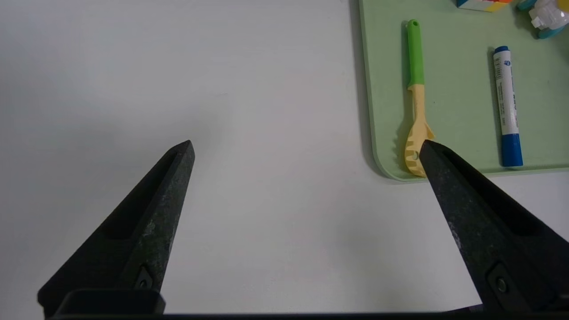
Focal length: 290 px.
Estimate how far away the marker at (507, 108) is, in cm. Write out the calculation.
Real size ≈ 14.2 cm
Endpoints: (502, 46), (512, 166)
Apparent size = √((512 − 502)² + (166 − 46)²) = 120 px
Distance from the camera = focal length × real size ÷ apparent size = 290 × 14.2 ÷ 120 = 34.3 cm
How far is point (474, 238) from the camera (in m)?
0.09
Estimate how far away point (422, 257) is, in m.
0.30
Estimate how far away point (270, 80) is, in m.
0.28
